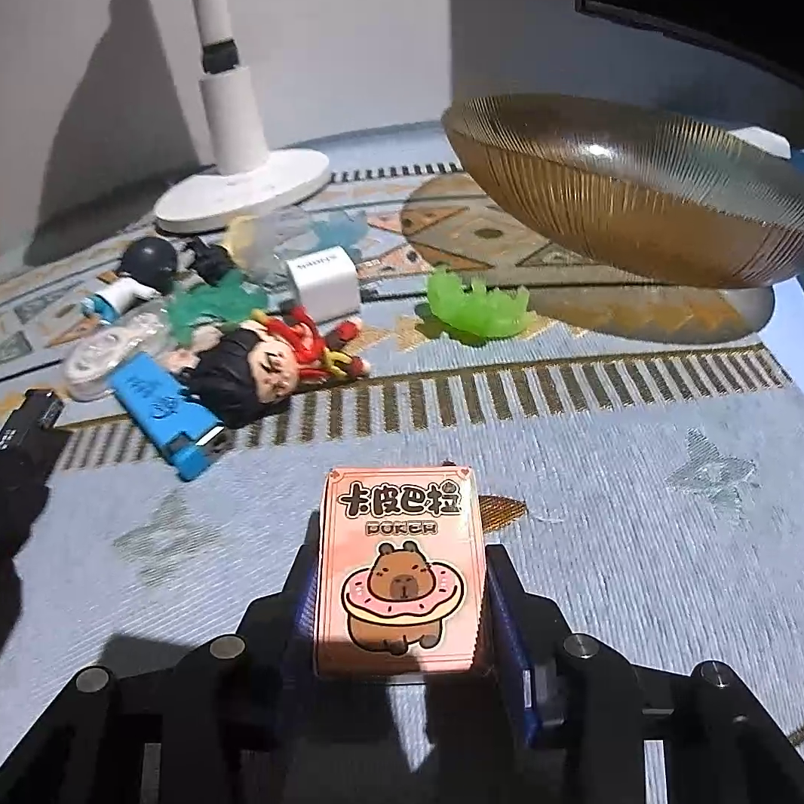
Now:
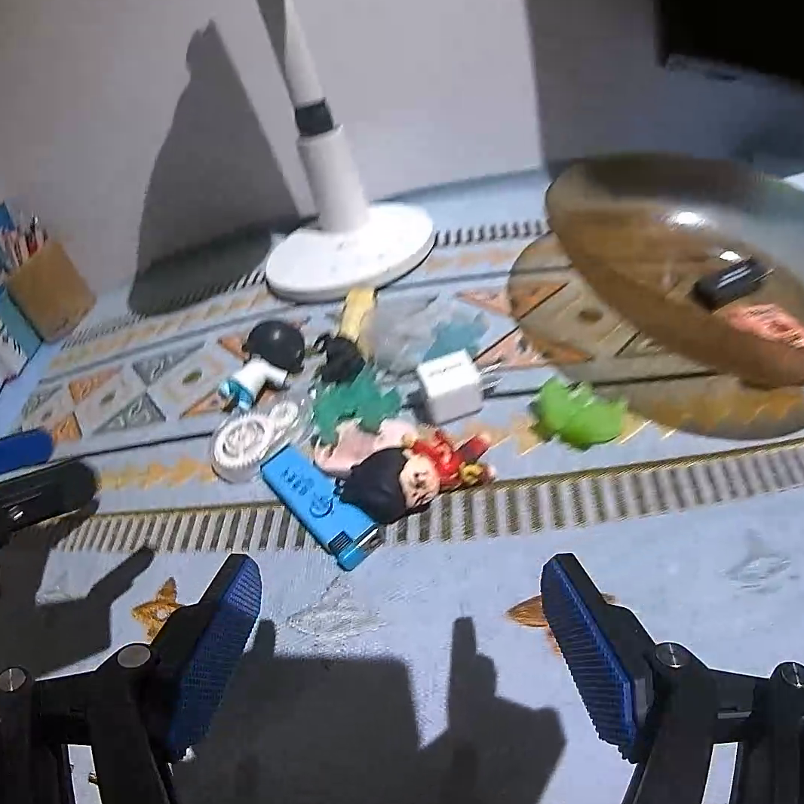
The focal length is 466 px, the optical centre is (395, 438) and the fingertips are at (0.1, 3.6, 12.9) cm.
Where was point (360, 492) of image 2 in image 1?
[203, 381]
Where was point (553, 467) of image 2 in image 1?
[442, 363]
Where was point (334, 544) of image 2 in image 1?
[171, 446]
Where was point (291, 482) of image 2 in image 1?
[135, 387]
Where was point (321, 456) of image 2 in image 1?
[173, 358]
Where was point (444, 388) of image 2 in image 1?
[314, 278]
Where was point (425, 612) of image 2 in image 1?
[277, 528]
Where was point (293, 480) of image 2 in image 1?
[137, 385]
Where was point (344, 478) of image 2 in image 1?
[189, 371]
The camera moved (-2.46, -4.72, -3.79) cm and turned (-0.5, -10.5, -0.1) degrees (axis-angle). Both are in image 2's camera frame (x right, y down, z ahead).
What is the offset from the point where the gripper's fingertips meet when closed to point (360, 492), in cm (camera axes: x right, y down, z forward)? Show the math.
Match in image 1: (203, 381)
Lens distortion: small
Without the rotation = (203, 381) rotated by (0.5, 10.5, 0.1) degrees = (297, 380)
Disparity in y = 380 - 492 = -112 px
Pixels from centre = 380 - 438 = -58 px
Depth = (focal length * move down - pixels from centre * move ahead) / disparity = (466 * (-4.72) - (-58) * (-3.79)) / (-112) = (-2199.52 - 219.82) / (-112) = -2419.34 / (-112) = 21.6 cm
Right of the camera = (x - centre x) * depth / focal length = (360 - 395) * 21.6 / 466 = -1.6 cm
Down from the camera = (y - centre y) * depth / focal length = (492 - 438) * 21.6 / 466 = 2.5 cm
From the fingertips = (right, down, depth) - fingertips = (-1.6, 2.5, 21.6) - (0.1, 3.6, 12.9) = (-1.7, -1.1, 8.7) cm
If I closed now, would that point be between the fingertips? no
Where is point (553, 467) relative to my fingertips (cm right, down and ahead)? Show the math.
Match in image 1: (442, 363)
Lens distortion: small
Without the rotation = (442, 363) rotated by (0.5, 10.5, 0.1) degrees = (531, 356)
Disparity in y = 356 - 467 = -111 px
Pixels from centre = 356 - 438 = -82 px
Depth = (focal length * move down - pixels from centre * move ahead) / disparity = (466 * (-4.72) - (-82) * (-3.79)) / (-111) = (-2199.52 - 310.78) / (-111) = -2510.3 / (-111) = 22.6 cm
Right of the camera ~ 8.0 cm
Down from the camera ~ 1.4 cm
From the fingertips = (right, down, depth) - fingertips = (8.0, 1.4, 22.6) - (0.1, 3.6, 12.9) = (7.9, -2.2, 9.7) cm
If I closed now, would that point be between the fingertips? no
